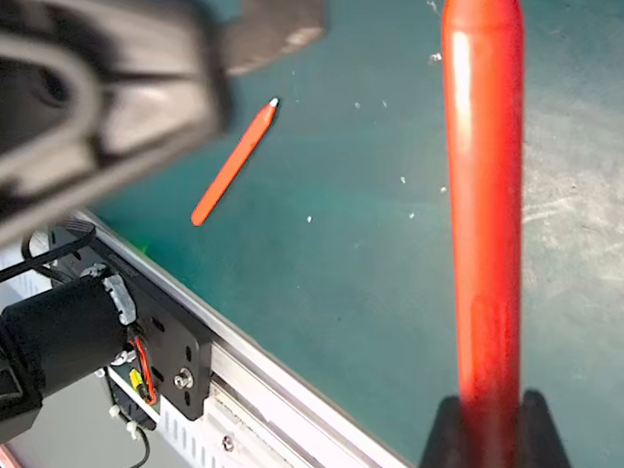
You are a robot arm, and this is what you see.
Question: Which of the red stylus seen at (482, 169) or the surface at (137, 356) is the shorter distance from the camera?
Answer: the red stylus seen at (482, 169)

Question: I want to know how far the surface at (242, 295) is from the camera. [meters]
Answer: approx. 0.381 m

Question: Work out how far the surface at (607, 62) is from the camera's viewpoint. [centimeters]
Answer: approx. 17.3 cm

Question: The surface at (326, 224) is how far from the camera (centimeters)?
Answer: approx. 30.7 cm

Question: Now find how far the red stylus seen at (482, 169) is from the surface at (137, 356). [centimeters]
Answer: approx. 43.8 cm

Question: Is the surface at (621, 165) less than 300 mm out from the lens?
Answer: yes

